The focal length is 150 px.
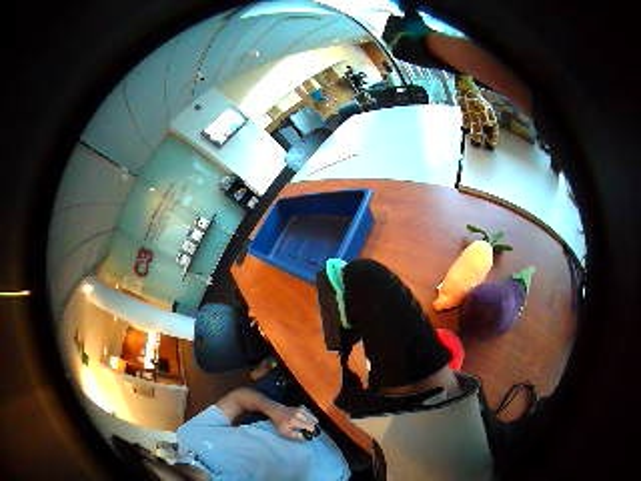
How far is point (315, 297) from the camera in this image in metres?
0.400

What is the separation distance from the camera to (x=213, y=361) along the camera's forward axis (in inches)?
23.72

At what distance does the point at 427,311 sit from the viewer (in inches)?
9.39
